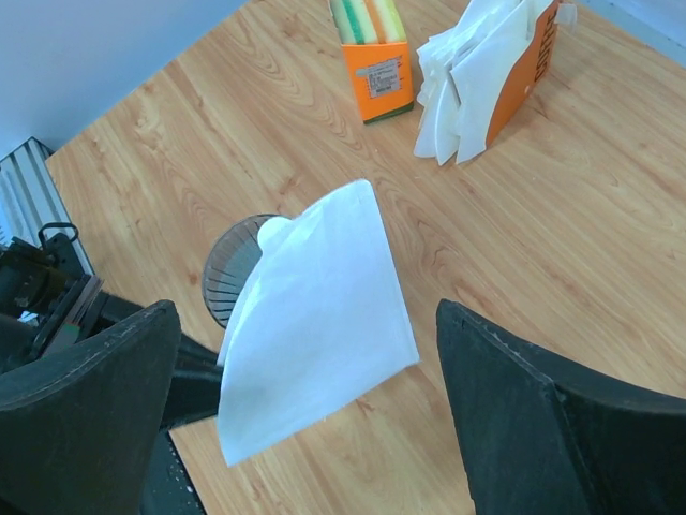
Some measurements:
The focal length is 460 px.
The distance between the lens and point (211, 38) is 70.5 centimetres.
From the camera's viewpoint, the farther of point (5, 490) and point (343, 481) is point (343, 481).
Point (187, 477) has a depth from the camera of 49.5 centimetres.
When point (479, 349) and point (287, 459) are compared by distance to the camera, the closer is point (479, 349).
